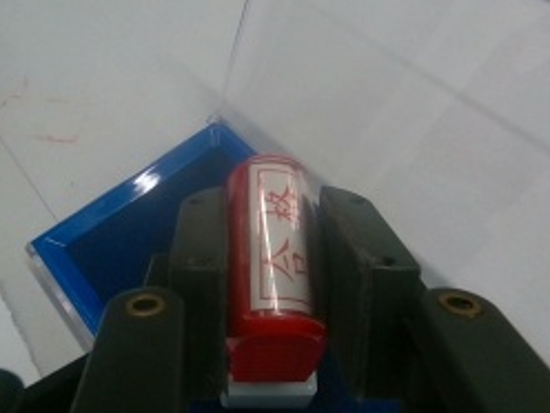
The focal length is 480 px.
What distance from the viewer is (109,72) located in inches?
8.81

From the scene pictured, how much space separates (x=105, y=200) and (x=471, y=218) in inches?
5.23

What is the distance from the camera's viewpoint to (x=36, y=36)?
0.237 m

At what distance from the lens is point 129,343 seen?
61 mm

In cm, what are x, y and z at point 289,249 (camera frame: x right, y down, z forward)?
(0.2, 0.8, 8.9)

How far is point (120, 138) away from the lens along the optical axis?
20.2 centimetres

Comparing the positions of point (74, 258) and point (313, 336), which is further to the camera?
point (74, 258)

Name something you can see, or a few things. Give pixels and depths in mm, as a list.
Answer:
- red stamp (269, 269): 86 mm

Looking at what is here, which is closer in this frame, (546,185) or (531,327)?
(531,327)

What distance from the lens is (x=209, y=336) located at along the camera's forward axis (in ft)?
0.250

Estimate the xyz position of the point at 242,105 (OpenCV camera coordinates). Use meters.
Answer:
(-0.015, -0.045, 0.213)

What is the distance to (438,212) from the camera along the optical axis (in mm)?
186

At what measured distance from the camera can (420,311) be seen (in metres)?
0.072

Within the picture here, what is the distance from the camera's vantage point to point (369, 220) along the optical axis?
90 millimetres

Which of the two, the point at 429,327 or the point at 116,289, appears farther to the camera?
the point at 116,289

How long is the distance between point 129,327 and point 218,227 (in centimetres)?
2.9

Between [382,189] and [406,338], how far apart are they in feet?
0.395

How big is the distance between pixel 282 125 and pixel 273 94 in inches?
0.57
